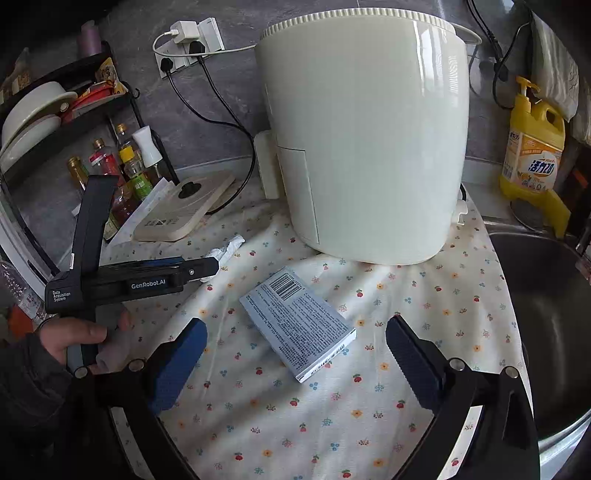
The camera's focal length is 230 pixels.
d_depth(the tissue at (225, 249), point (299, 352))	9 cm.
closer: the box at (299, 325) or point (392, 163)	Point (392, 163).
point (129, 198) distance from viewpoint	43 cm.
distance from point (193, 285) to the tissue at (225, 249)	7 cm.
